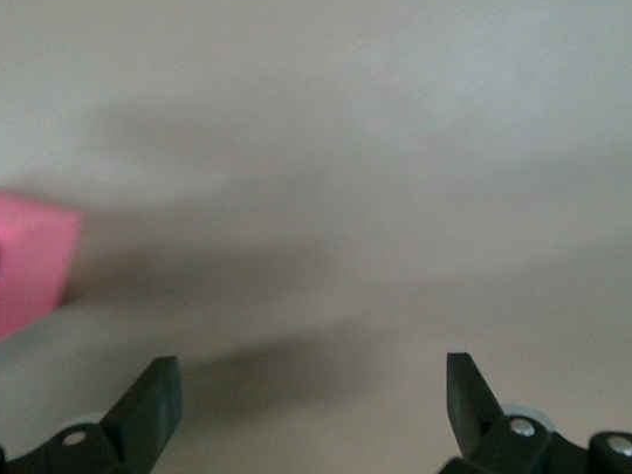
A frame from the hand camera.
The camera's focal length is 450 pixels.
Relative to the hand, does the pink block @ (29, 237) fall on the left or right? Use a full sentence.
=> To grasp the pink block @ (29, 237), the jaws have to slide left.
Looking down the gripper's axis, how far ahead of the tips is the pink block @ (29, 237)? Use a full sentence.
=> Moving straight along its axis, the tool tip reaches the level of the pink block @ (29, 237) after 7 centimetres.
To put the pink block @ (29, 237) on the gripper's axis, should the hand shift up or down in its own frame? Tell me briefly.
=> Move the gripper up.
